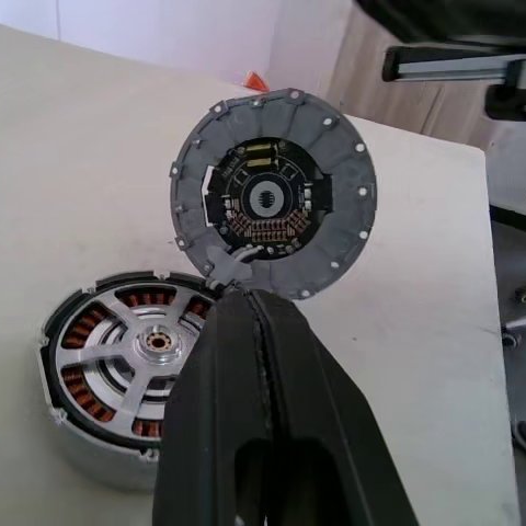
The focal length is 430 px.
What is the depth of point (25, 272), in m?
0.223
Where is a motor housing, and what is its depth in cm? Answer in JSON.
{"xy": [86, 444], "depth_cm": 13.8}
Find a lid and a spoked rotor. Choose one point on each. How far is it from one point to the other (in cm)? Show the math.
Lid: pixel (330, 163), depth ~ 15.5 cm
Spoked rotor: pixel (146, 342), depth ~ 16.1 cm
Offset across the image ~ 9.3 cm
Depth offset = 16.1 - 15.5 = 0.6 cm
Distance = sqrt(offset across the image**2 + depth offset**2) = sqrt(9.3**2 + 0.6**2) = 9.3 cm
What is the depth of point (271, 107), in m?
0.153
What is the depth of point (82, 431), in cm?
13.8
